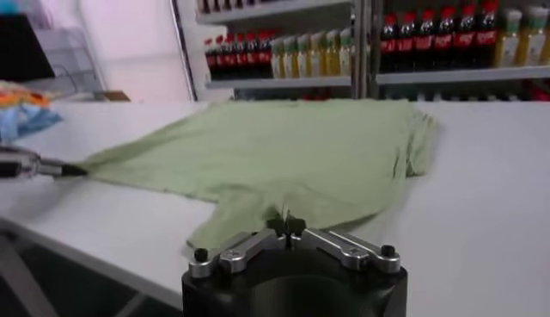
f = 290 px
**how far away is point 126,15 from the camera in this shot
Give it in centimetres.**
Its depth is about 248.2 cm.

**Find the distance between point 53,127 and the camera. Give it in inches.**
Approximately 33.8 in.

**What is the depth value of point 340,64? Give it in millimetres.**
I'd say 1347 mm.

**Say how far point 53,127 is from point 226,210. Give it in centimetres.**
Close to 83.8 cm.

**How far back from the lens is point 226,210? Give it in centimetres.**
Roughly 32.3 cm.

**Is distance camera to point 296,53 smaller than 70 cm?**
nope

